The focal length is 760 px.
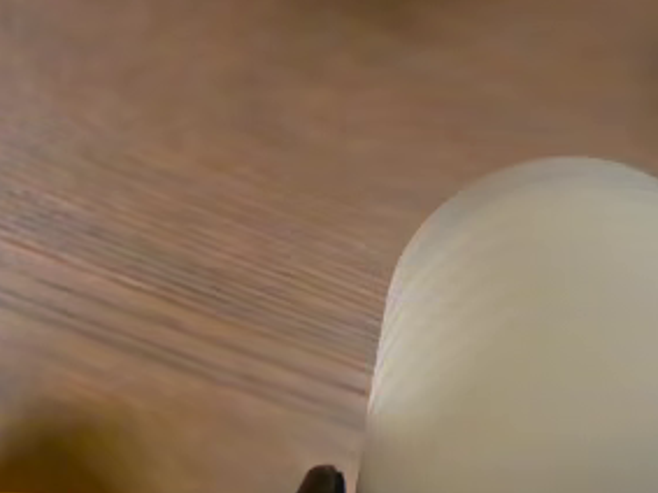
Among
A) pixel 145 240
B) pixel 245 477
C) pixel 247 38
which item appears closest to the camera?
pixel 247 38

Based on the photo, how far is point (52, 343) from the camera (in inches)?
8.82

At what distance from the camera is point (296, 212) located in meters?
0.208

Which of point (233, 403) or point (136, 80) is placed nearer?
point (136, 80)

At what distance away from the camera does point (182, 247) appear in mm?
212

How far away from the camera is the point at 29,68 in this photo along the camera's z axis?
0.195 meters

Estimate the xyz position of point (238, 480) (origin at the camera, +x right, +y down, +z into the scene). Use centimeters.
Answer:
(-2.8, 7.4, 24.1)

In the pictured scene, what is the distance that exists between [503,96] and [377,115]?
0.033 m

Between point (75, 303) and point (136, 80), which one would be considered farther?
point (75, 303)

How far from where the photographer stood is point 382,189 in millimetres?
205

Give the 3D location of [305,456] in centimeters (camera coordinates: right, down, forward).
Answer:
(-0.7, 6.6, 23.7)

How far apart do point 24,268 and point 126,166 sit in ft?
0.142

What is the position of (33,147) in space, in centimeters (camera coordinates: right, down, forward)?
(-7.7, -2.6, 20.2)

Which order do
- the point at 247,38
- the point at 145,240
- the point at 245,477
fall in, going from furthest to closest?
1. the point at 245,477
2. the point at 145,240
3. the point at 247,38

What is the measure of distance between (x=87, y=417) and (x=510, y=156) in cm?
14.7

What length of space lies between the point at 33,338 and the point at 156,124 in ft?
0.246

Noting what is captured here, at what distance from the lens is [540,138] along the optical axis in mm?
199

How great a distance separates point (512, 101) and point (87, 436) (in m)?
0.161

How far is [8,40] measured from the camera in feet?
0.632

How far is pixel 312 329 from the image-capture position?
0.221m

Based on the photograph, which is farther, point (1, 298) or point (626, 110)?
point (1, 298)

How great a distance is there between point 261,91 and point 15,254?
3.28 inches

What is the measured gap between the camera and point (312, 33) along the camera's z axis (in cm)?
19.0
